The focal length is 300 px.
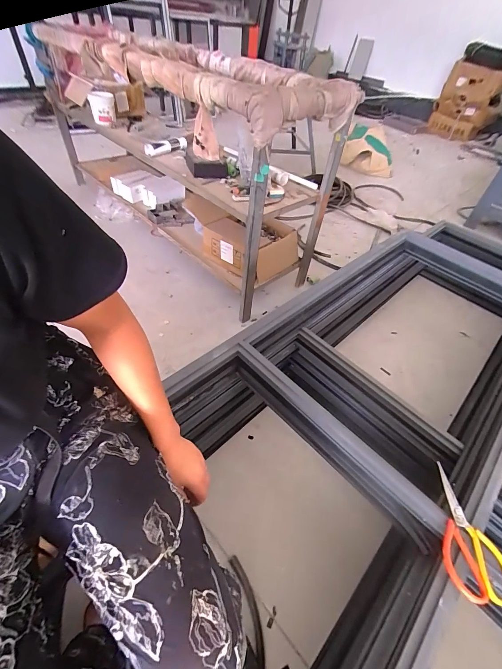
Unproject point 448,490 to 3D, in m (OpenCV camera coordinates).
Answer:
(0.370, 0.291, 0.552)

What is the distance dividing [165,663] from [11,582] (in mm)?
211

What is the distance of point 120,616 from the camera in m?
0.30

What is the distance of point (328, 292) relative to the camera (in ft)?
3.14

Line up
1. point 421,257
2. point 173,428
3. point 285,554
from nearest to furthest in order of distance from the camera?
point 173,428 → point 285,554 → point 421,257

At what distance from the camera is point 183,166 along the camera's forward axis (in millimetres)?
1370

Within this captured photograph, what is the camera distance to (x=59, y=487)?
1.230 ft

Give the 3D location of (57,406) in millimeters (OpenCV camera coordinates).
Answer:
(-261, 97, 399)

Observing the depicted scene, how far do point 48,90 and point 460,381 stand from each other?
2.75 m

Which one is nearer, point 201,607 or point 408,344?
point 201,607

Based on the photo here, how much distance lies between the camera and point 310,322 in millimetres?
950

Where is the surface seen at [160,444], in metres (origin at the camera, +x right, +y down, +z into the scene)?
(-0.137, 0.167, 0.448)

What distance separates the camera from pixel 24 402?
27.1 cm

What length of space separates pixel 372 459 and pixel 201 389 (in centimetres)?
39.8

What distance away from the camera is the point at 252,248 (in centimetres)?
104.8

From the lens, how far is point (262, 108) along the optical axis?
78.8cm

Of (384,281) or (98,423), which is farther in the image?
(384,281)

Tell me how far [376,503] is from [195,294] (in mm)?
1152

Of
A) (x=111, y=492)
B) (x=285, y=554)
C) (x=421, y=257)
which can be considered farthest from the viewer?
(x=421, y=257)

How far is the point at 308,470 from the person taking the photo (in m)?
0.92

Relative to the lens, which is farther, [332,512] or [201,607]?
[332,512]

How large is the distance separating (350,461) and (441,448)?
0.29 m

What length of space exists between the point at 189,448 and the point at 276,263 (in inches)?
38.22
